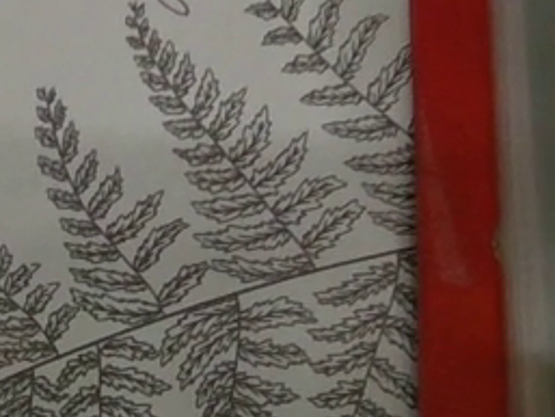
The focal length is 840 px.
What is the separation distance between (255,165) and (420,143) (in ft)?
0.08

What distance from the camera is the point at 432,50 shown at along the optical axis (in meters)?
0.12

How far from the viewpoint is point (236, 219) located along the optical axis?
0.12m

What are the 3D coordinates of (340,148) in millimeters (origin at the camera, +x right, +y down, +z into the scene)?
(9, -9, 122)

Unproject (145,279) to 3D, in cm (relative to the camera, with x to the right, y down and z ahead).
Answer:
(-1.8, 0.9, 11.4)

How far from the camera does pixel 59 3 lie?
0.12m

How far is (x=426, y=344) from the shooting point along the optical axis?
12.0 cm

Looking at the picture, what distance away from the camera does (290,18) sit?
4.83 inches

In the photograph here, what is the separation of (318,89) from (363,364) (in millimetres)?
38

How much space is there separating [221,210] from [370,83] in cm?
2.9

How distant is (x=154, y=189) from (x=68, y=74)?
0.066 ft

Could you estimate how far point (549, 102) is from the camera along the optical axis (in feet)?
0.41

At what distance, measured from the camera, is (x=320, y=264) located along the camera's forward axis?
0.390 ft

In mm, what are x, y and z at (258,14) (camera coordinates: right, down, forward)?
(-3, -28, 122)

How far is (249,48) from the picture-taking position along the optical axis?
12.1 centimetres

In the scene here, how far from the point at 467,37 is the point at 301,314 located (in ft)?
0.15

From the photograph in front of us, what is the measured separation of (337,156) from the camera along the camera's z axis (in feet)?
0.40
